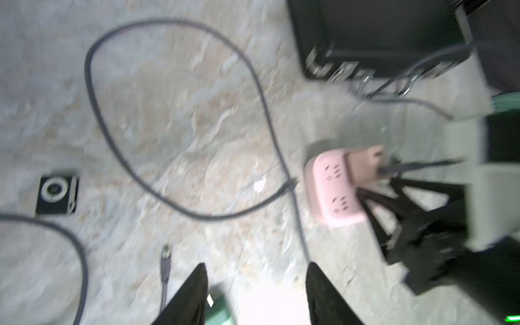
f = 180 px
Q1. If this photo were flipped upside down, would the pink power strip located at <332, 188> appear below the loose plug located at <165, 254>?
A1. Yes

Q2. If the pink power strip located at <332, 188> and the loose plug located at <165, 254> are sorted by x with reverse=False, which ends up last, the loose plug located at <165, 254> or the pink power strip located at <332, 188>?
A2. The pink power strip

Q3. In a mirror-image copy of this picture, where would the green adapter located at <219, 311> be relative to the pink power strip located at <332, 188>: right or left?
A3. Right

